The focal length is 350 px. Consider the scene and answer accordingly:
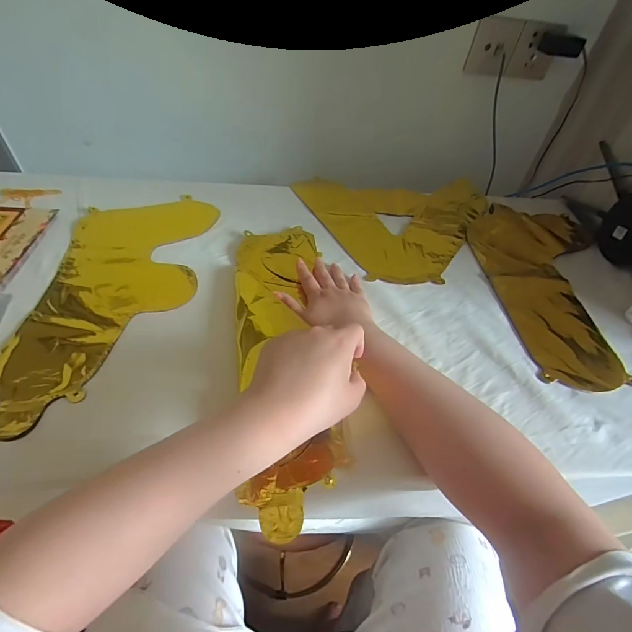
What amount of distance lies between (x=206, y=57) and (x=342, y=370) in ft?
2.904

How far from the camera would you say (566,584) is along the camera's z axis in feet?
0.730

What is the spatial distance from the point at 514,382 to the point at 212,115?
36.00 inches

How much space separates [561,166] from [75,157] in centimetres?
111.4

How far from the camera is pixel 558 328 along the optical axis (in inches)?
19.39

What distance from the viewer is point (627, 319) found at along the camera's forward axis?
522 millimetres

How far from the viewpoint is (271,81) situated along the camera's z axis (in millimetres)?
875

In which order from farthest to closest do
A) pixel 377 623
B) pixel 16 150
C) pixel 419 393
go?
pixel 16 150 → pixel 377 623 → pixel 419 393

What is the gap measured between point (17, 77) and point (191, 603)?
103.0 centimetres

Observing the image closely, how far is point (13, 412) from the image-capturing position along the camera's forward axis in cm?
35.5

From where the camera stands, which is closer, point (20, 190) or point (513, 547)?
point (513, 547)

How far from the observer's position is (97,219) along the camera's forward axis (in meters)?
0.580

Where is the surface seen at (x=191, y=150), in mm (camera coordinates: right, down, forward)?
(-329, -436, 924)

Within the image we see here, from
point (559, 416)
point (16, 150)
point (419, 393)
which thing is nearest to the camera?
point (419, 393)

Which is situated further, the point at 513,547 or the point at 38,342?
the point at 38,342

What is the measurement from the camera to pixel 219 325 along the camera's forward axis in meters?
0.453

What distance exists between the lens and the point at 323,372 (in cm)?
28.5

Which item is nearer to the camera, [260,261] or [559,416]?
[559,416]

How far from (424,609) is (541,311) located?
430 mm

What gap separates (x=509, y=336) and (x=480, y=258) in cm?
17.7

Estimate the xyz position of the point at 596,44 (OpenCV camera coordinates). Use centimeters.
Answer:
(54.1, -52.3, 67.6)

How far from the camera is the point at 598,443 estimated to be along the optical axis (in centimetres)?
38.6

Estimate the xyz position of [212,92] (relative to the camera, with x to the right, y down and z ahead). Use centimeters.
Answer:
(-25.7, -55.6, 87.2)
